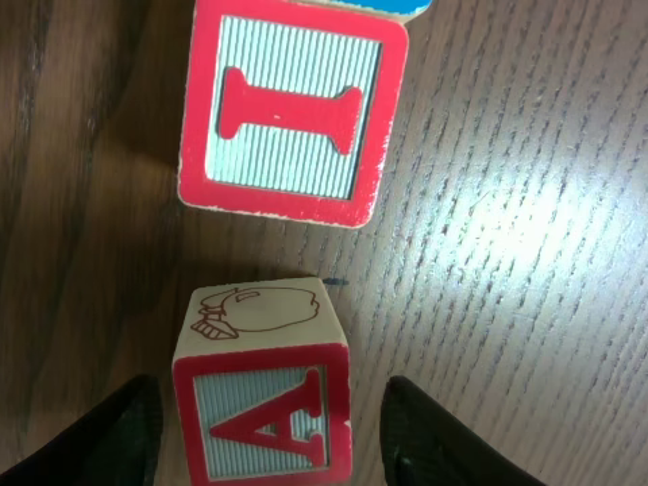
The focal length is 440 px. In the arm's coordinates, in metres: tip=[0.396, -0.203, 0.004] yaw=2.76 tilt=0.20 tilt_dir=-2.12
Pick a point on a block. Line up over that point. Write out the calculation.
Block: pixel (259, 369)
Spot straight below the gripper: (263, 398)
Gap right in the picture ≈ -0.001 m
Gap up in the picture ≈ 0.017 m
Picture right, in the arm's axes = (cos(yaw), sin(yaw)) = (cos(2.76), sin(2.76)) = (-0.928, 0.372)
Picture up, in the arm's axes = (-sin(yaw), cos(yaw)) = (-0.372, -0.928)
Move = gap right · picture right + gap up · picture up = -0.001 · (-0.928, 0.372) + 0.017 · (-0.372, -0.928) = (-0.005, -0.016) m
Goal = tip + move = (0.396, -0.203) + (-0.005, -0.016) = (0.391, -0.219) m
Distance to move = √((-0.005)² + (-0.016)²) = 0.017 m
Already lined up (within 0.02 m)? 0.017 < 0.02, so yes
